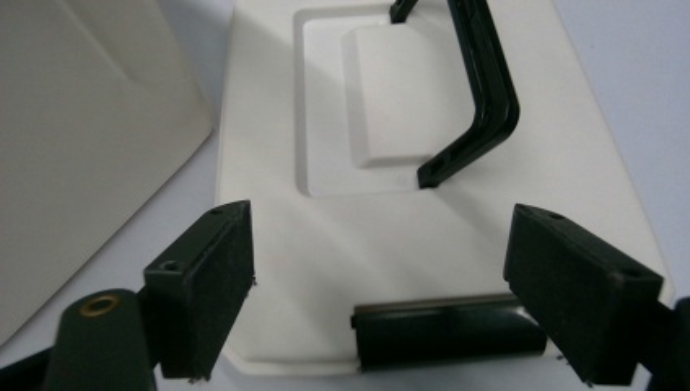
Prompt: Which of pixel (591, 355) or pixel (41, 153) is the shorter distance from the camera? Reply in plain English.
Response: Of pixel (591, 355) and pixel (41, 153), the camera is closer to pixel (591, 355).

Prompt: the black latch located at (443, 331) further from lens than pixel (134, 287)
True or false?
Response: false

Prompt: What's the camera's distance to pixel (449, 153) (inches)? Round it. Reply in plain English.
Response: Relative to the camera, pixel (449, 153) sits at a depth of 5 inches.

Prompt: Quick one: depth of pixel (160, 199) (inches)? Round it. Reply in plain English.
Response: The depth of pixel (160, 199) is 7 inches.

